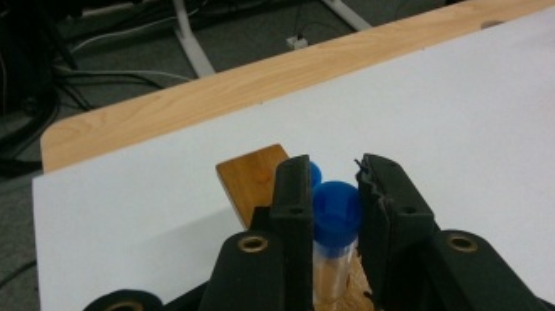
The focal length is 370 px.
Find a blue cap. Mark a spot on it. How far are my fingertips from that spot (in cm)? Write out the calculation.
Where the fingertips would meet: pixel (332, 199), depth ≈ 11.4 cm
Blue cap: pixel (337, 200), depth ≈ 9.4 cm
Ahead = object depth - fingertip depth = 9.4 - 11.4 = -2.0 cm
Right of the fingertips ≈ 0.0 cm
Down from the fingertips ≈ -0.1 cm
Total distance = √(ahead² + right² + down²) = √((-2.0)² + 0.0² + (-0.1)²) = 2.0 cm
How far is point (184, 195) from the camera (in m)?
0.278
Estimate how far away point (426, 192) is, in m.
0.277
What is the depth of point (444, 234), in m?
0.074
